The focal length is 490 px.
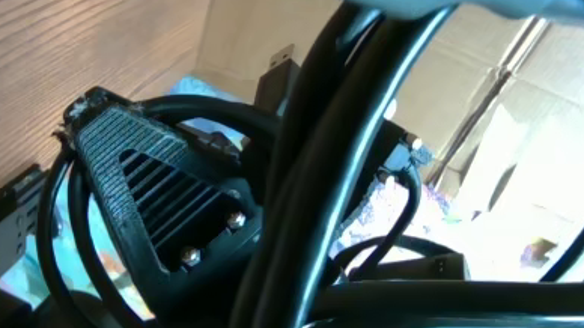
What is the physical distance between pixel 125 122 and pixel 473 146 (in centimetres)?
70.6

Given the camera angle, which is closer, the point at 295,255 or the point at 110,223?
the point at 295,255

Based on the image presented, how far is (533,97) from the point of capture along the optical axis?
0.710 metres

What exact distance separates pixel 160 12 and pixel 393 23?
1.853 feet

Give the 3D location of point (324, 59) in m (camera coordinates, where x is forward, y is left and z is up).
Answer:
(0.082, -0.005, 0.017)

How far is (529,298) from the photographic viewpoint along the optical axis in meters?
0.084

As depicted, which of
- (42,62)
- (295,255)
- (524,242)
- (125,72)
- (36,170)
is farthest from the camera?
(524,242)

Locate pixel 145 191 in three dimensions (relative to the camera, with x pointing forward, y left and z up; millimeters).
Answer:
(156, 48, -9)

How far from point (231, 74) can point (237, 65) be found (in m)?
0.020

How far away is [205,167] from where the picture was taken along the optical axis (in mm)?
165

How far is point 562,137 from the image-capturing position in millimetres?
729

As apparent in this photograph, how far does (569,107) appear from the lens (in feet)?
2.312

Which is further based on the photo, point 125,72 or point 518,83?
point 518,83

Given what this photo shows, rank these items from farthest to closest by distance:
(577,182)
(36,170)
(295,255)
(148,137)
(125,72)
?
(577,182) → (125,72) → (36,170) → (148,137) → (295,255)

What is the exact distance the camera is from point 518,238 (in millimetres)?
831

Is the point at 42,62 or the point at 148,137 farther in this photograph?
the point at 42,62

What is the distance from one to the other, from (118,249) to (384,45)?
4.75 inches

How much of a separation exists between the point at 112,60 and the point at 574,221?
723 mm

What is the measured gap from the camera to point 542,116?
721 millimetres

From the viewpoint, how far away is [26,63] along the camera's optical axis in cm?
37.8

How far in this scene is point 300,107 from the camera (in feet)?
0.273

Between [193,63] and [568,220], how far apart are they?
649 millimetres

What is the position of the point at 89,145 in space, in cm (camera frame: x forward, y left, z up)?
(14.1, 5.9, 0.5)
